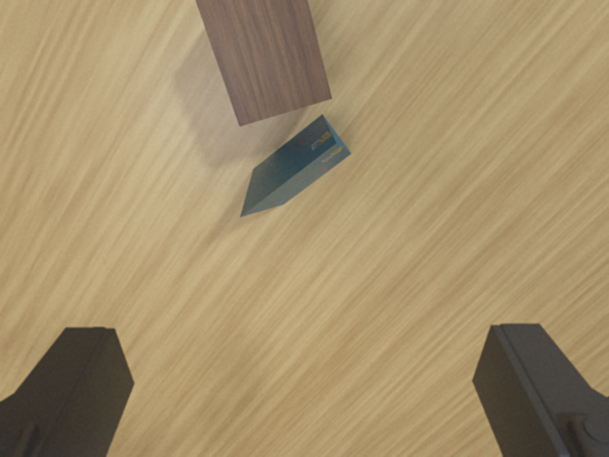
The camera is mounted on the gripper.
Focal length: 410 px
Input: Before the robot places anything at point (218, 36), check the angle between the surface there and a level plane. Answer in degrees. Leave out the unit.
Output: 0
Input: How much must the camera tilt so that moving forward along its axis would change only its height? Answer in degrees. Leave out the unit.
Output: 24
